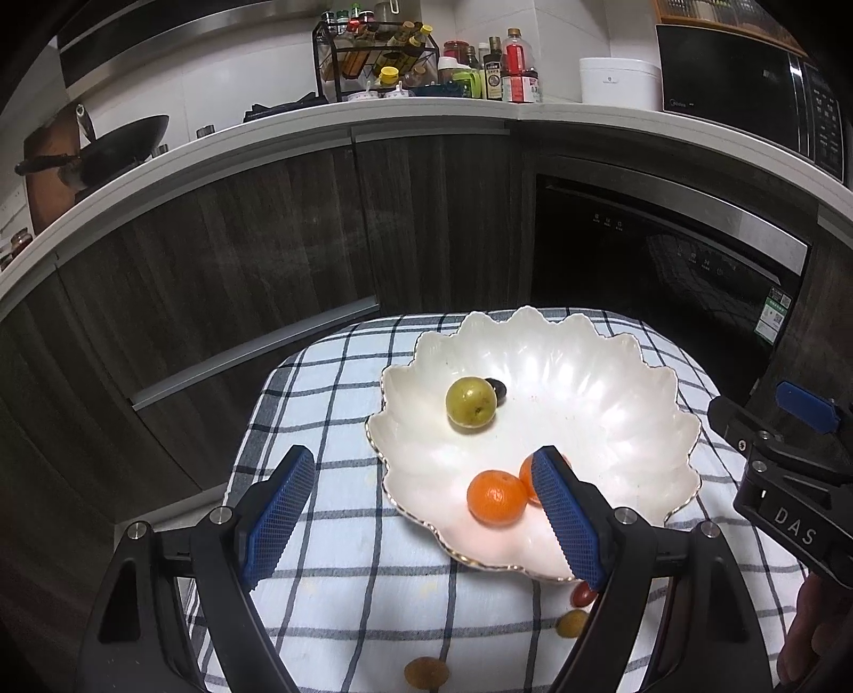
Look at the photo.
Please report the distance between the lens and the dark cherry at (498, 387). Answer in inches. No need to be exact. Looks like 13 inches.
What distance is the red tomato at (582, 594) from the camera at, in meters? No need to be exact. Depth: 0.17 meters.
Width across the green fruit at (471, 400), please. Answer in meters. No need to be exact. I'd put it at 0.05 meters.
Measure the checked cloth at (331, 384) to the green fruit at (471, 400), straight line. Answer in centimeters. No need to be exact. About 18 centimeters.
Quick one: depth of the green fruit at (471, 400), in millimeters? About 289 millimeters from the camera.
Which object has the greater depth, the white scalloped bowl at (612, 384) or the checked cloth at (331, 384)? Probably the checked cloth.
